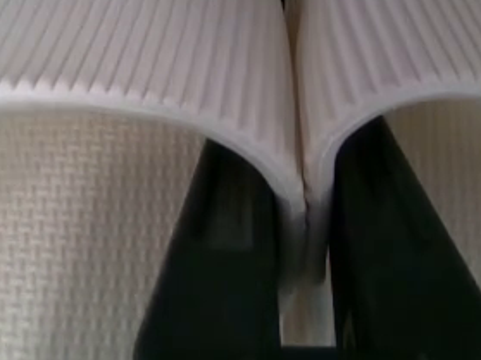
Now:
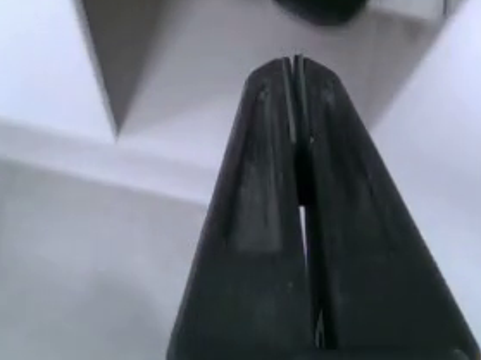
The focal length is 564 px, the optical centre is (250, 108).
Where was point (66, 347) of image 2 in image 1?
out of view
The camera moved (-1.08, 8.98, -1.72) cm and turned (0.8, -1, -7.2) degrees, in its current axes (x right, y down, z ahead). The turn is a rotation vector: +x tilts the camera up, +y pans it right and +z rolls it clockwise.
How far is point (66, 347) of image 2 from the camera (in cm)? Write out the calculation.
Match in image 1: out of view, so can't triangulate
Depth ≈ 73.8 cm
